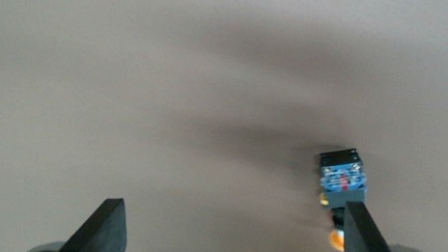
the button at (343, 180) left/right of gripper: Right.
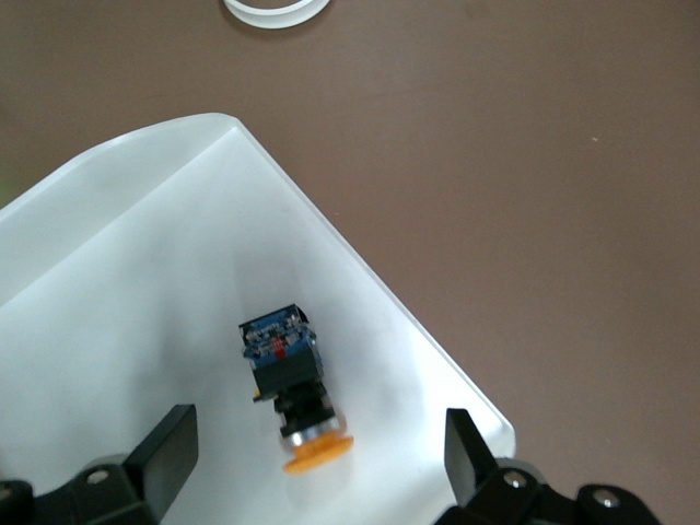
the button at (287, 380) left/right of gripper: Left.
